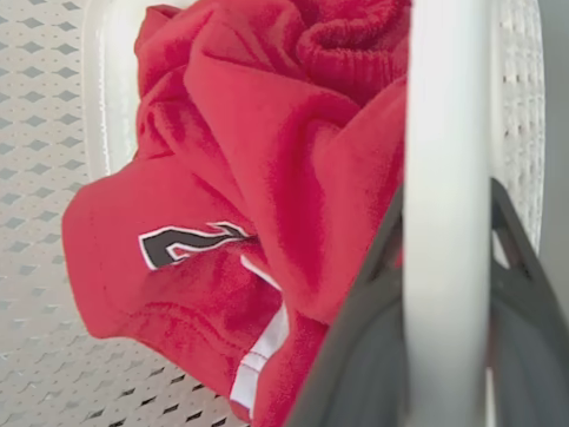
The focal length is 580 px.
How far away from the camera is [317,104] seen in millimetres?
129

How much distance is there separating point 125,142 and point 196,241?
149mm

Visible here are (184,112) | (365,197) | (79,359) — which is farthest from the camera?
(79,359)

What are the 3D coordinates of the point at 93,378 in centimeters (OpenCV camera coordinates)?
(-7.4, 6.5, 26.6)

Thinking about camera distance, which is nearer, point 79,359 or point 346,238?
point 346,238

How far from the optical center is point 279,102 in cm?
12.8

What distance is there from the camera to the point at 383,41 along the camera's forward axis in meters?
0.153

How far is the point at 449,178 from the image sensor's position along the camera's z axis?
0.214 ft

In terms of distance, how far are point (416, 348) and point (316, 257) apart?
2.55 inches

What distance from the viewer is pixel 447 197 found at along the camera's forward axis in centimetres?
6.5

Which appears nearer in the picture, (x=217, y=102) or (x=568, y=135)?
(x=217, y=102)

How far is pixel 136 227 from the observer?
177 mm

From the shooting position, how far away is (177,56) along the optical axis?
16.5cm

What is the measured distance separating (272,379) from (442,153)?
107mm

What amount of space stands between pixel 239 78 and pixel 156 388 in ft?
0.534

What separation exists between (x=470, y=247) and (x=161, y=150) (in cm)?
11.7

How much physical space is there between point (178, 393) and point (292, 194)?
0.148 metres

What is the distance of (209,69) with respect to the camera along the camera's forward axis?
0.442 feet

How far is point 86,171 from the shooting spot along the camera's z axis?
0.310 m

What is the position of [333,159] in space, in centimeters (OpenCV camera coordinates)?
(1.0, -1.1, 11.9)

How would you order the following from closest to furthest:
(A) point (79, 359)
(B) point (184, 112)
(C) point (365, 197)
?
(C) point (365, 197) → (B) point (184, 112) → (A) point (79, 359)

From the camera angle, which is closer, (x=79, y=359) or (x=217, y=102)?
(x=217, y=102)

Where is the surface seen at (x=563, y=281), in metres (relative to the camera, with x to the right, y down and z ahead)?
(0.098, 0.025, 0.193)
